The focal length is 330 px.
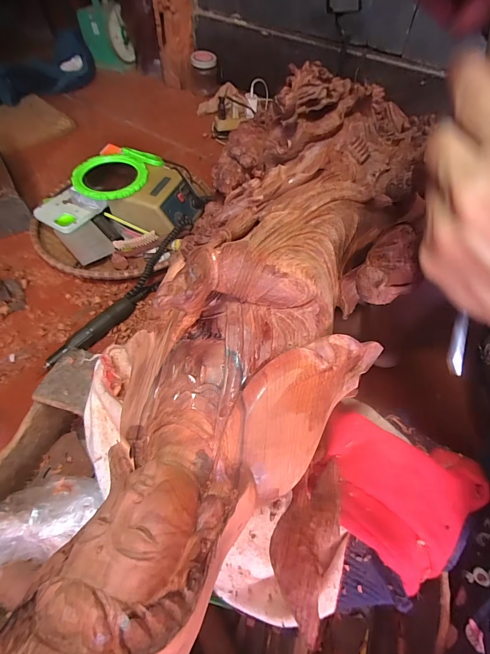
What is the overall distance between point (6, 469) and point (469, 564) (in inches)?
16.34

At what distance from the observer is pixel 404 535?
0.219 metres

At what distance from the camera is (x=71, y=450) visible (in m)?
0.357

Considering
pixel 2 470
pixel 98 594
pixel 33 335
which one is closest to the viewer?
pixel 98 594

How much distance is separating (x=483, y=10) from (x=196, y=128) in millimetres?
796

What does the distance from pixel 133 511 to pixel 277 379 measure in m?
0.096

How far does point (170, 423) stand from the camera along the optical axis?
0.638 feet

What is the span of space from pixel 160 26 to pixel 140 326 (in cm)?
84.7

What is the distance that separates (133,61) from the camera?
3.277 feet

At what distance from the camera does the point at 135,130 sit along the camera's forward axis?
85.2cm

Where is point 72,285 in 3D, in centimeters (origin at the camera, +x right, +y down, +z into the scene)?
(-29.2, -7.1, 56.8)

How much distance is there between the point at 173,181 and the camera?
61.1cm

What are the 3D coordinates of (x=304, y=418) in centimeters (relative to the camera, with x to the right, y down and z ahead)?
(3.4, 5.2, 19.1)

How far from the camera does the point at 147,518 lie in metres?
0.150

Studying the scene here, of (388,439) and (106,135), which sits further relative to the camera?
(106,135)

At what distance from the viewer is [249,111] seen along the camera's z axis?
0.816 m

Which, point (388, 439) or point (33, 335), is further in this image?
point (33, 335)

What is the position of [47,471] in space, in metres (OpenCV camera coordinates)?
(-0.203, 0.149, 0.347)

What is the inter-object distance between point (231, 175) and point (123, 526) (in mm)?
440

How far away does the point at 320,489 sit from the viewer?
229 mm

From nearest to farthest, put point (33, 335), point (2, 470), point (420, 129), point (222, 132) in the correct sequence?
point (2, 470) → point (420, 129) → point (33, 335) → point (222, 132)

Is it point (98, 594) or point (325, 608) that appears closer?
point (98, 594)

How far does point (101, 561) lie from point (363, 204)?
0.357 meters
